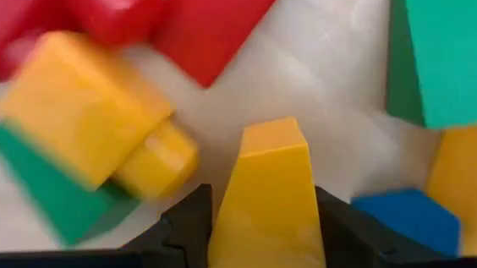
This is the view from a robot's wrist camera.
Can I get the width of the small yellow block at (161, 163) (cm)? 2.8 centimeters
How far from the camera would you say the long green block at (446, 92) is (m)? 0.085 meters
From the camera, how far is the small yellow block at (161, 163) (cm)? 9.2 centimeters
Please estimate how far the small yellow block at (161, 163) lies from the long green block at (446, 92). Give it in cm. 9.4 centimeters
